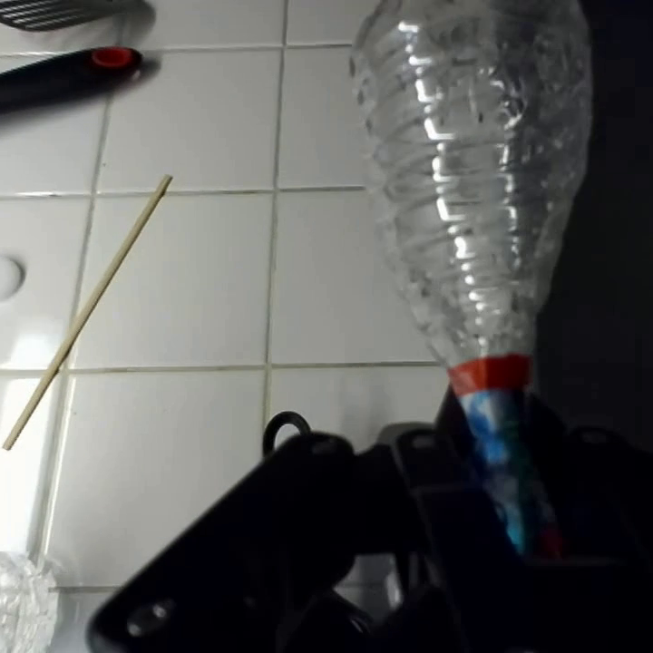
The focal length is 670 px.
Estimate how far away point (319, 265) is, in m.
0.391
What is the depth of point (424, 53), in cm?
13.9
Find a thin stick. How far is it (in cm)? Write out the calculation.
Pixel: (160, 193)
Opposite edges: (4, 448), (168, 175)
Apparent size = sqrt((168 - 4)^2 + (448 - 175)^2) = 318 px
Real size: about 18.6 cm
Distance from the camera = focal length * real size / apparent size = 670 * 18.6 / 318 = 39.2 cm
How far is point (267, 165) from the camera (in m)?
0.420
